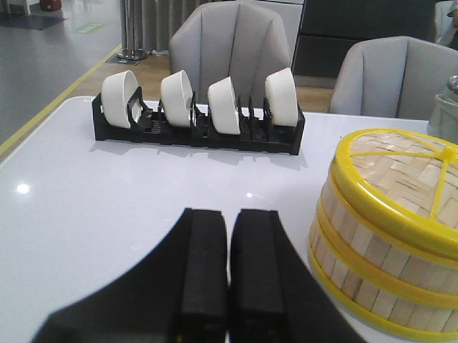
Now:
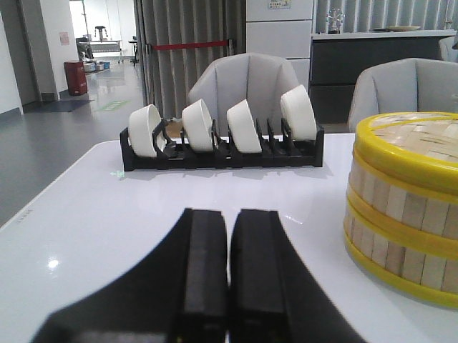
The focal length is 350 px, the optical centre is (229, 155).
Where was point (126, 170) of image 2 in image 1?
[97, 139]
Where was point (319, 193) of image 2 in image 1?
[291, 188]
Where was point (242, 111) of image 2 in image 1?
[224, 90]
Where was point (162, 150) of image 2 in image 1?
[136, 120]
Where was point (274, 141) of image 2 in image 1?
[254, 121]
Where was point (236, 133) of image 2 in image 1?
[215, 112]
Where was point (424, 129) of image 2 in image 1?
[402, 168]
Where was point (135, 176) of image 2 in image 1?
[107, 147]
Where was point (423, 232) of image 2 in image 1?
[381, 271]
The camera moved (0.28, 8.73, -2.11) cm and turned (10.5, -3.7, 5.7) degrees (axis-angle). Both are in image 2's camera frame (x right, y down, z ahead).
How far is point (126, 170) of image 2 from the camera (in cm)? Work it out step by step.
Match in image 1: (97, 139)
Lens distortion: small
Without the rotation = (97, 139) rotated by (-10.5, 3.7, -5.7) degrees = (123, 215)
Shift in y = 215 - 170 = 45 px
Pixels from centre = 215 - 155 = 60 px
Depth = (focal length × move down - pixels from centre × move ahead) / shift = (350 × 8.73 - 60 × (-2.11)) / 45 = (3055.5 - (-126.6)) / 45 = 3182.1 / 45 = 70.7 cm
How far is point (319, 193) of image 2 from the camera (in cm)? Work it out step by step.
Match in image 1: (291, 188)
Lens distortion: small
Without the rotation = (291, 188) rotated by (-10.5, 3.7, -5.7) degrees = (324, 248)
Shift in y = 248 - 193 = 55 px
Pixels from centre = 248 - 155 = 93 px
Depth = (focal length × move down - pixels from centre × move ahead) / shift = (350 × 8.73 - 93 × (-2.11)) / 55 = (3055.5 - (-196.23)) / 55 = 3251.73 / 55 = 59.1 cm
